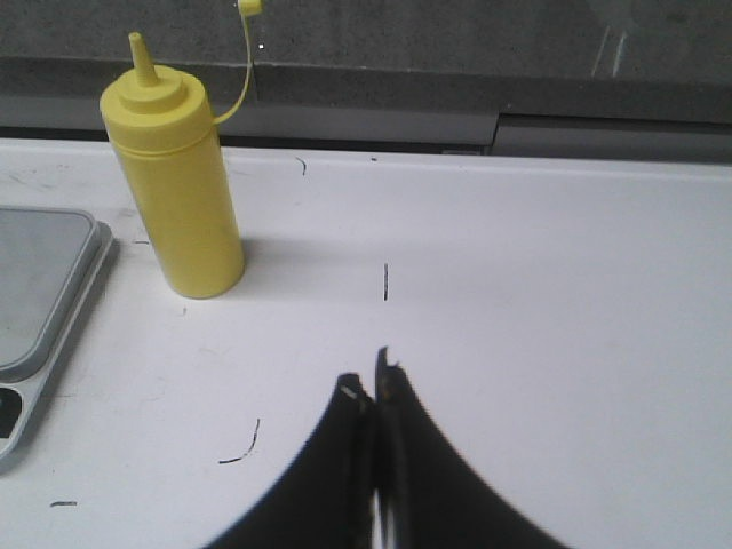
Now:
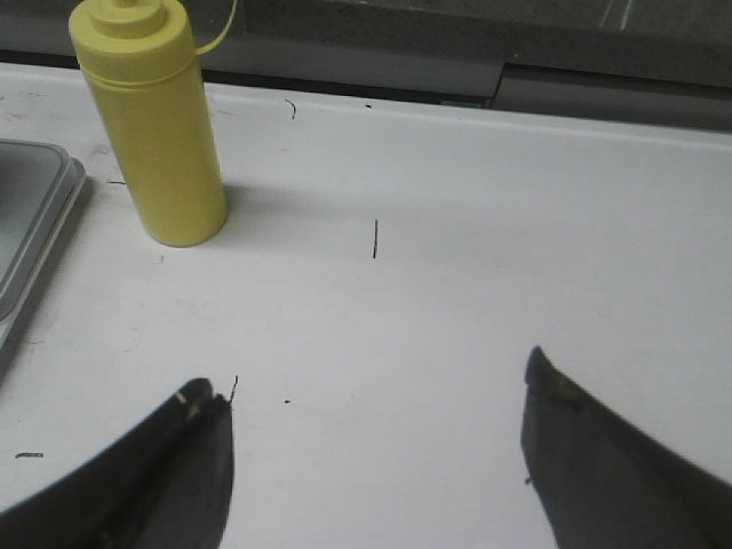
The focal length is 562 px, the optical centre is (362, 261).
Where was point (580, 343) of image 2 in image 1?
[590, 374]
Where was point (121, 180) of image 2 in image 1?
[146, 239]
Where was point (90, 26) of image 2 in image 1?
[119, 105]
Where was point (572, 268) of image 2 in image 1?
[577, 302]
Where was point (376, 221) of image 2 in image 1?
[386, 265]
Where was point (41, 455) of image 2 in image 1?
[75, 503]
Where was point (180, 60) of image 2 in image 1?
[199, 128]
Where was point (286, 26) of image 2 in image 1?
[294, 92]
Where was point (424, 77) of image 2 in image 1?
[425, 130]
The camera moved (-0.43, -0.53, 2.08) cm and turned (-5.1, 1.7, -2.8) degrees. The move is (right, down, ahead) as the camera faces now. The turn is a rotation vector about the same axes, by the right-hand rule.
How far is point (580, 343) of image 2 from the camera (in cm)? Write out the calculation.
Same point in image 1: (590, 374)
Lens distortion: small
Corrected for the turn = (590, 374) rotated by (5.1, -1.7, 2.8) degrees = (563, 332)
Disparity in x = 563 - 580 = -17 px
Pixels from centre = 563 - 362 = 201 px
Depth = (focal length * move right - pixels from centre * move ahead) / disparity = (562 * (-0.43) - 201 * 2.08) / (-17) = (-241.66 - 418.08) / (-17) = -659.74 / (-17) = 38.8 cm
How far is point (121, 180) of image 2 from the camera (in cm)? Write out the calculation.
Same point in image 1: (146, 239)
Lens distortion: small
Corrected for the turn = (146, 239) rotated by (5.1, -1.7, 2.8) degrees = (127, 177)
Disparity in x = 127 - 121 = 6 px, too small to triangulate
Depth by eye ~ 44.5 cm
